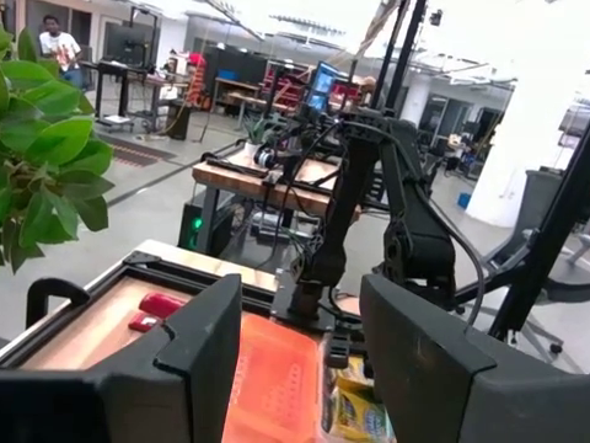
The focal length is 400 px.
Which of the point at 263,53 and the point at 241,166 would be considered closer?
the point at 241,166

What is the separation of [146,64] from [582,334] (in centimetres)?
558.0

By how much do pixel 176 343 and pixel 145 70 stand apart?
19.536 ft

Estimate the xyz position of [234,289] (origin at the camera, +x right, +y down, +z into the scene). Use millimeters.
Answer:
(-14, 16, 92)

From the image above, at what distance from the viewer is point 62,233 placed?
0.687 ft

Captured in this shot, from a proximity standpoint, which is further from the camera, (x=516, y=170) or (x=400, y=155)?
(x=516, y=170)

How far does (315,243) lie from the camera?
74.8 centimetres

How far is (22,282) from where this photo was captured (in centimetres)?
210.6

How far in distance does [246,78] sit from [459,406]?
5731mm

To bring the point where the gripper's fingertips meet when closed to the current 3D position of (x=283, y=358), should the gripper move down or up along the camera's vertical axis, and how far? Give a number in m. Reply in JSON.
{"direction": "down", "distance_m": 0.210}

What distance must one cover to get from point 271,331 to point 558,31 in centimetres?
534.1

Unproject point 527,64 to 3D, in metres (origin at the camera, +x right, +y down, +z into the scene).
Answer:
(2.679, -1.808, 4.727)

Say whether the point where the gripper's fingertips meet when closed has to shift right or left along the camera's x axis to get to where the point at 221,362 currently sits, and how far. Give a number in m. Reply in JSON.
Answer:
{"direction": "left", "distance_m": 0.018}

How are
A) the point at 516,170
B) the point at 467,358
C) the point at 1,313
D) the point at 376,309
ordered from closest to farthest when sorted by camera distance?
the point at 467,358 → the point at 376,309 → the point at 1,313 → the point at 516,170

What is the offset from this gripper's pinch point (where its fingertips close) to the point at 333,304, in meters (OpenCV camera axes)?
(0.072, 0.144, 0.681)

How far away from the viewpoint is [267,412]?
0.548 meters

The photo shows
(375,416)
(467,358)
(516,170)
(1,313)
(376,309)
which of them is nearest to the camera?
(467,358)

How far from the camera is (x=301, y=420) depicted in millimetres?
551

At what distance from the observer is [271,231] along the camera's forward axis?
114.16 inches

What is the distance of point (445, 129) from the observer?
5398 mm

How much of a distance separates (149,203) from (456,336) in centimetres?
376.5

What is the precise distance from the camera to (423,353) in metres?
0.072

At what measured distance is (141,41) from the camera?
204.26 inches

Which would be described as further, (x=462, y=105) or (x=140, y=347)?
(x=462, y=105)

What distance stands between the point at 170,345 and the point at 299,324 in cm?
71.3

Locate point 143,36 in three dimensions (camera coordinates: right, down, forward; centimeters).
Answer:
(-202.5, -246.4, 517.3)

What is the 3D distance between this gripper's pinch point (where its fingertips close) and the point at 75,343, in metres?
0.603
